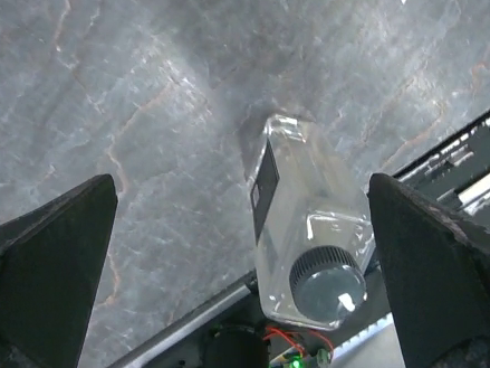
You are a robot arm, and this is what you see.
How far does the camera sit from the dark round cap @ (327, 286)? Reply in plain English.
Seen from the camera, the dark round cap @ (327, 286) lies at a depth of 20.2 centimetres.
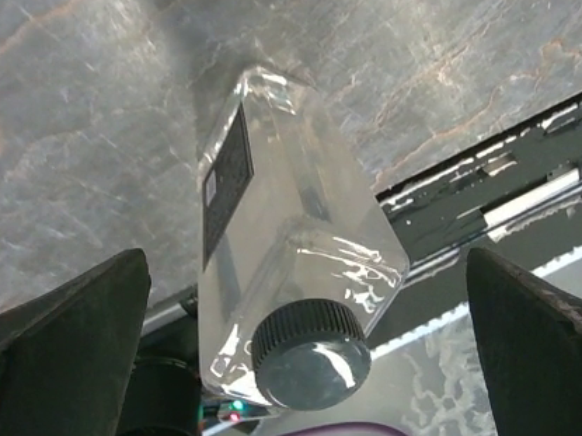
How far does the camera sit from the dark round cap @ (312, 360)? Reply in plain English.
Seen from the camera, the dark round cap @ (312, 360) lies at a depth of 15.5 centimetres.
